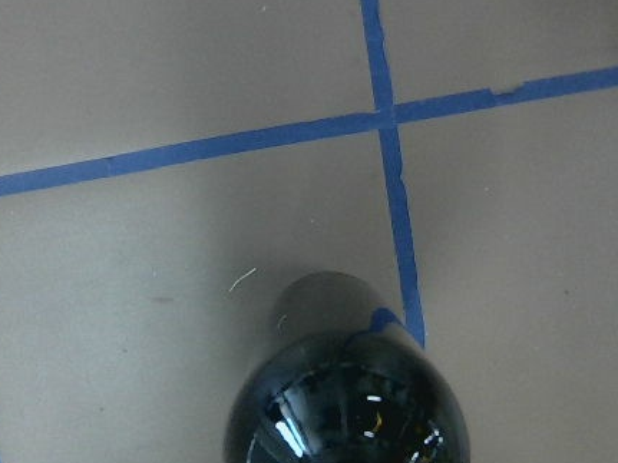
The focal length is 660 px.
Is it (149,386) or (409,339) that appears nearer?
(409,339)

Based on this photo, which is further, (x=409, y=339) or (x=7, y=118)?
(x=7, y=118)

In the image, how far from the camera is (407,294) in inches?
13.91

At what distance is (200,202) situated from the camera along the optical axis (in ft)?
1.125

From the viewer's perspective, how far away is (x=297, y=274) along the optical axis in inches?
13.77

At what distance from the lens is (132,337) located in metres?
0.352

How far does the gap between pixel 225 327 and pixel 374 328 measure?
0.160 meters

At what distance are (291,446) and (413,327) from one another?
0.196 metres

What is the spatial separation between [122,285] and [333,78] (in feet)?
0.502

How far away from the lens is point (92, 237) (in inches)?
13.53

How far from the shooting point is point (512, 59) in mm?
339

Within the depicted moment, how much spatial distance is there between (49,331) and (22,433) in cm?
6.1

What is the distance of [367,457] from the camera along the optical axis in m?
0.159

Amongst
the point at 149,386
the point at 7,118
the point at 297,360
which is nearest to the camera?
the point at 297,360

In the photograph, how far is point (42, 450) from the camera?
0.359 meters

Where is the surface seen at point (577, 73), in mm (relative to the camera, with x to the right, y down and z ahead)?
(136, -80, 341)

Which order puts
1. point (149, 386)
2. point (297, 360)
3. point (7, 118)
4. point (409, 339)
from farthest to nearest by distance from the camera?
point (149, 386) → point (7, 118) → point (409, 339) → point (297, 360)

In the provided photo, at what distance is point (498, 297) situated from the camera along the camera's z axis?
1.167 ft

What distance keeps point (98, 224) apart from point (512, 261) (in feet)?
0.716

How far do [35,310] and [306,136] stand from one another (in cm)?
16.9

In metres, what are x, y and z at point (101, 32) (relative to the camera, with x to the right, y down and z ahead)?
(-0.102, -0.097, 0.330)

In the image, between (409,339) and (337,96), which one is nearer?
(409,339)

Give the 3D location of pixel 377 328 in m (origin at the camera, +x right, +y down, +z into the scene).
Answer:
(0.022, 0.031, 0.211)
